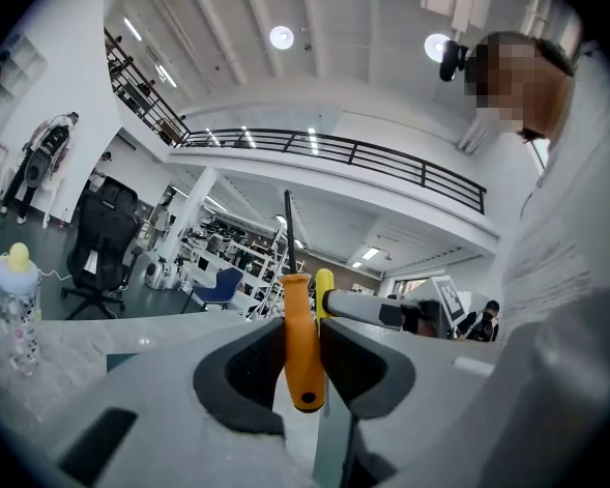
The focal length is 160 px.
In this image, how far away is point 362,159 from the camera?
2.505m

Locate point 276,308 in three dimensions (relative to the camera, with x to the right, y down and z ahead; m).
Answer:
(-0.496, 1.112, 2.569)

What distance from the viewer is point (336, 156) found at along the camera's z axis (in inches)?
104.94

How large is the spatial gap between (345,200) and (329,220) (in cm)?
171.6

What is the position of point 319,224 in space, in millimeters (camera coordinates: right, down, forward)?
(421, -572, 4495)

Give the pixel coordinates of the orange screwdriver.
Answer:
[299,337]

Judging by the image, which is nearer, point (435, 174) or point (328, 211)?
point (435, 174)

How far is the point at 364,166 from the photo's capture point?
250.7 cm

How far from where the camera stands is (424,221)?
189.4cm

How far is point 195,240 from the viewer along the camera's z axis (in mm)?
2710

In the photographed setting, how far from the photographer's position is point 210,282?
2578 mm

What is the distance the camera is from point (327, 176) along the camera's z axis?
2.288m

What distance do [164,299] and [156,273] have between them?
40.1cm

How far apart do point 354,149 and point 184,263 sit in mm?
3985

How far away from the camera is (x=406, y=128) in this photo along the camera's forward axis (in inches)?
108.78

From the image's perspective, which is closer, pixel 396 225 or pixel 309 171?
pixel 309 171

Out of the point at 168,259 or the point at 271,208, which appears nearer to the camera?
the point at 168,259

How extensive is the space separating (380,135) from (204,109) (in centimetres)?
607.2
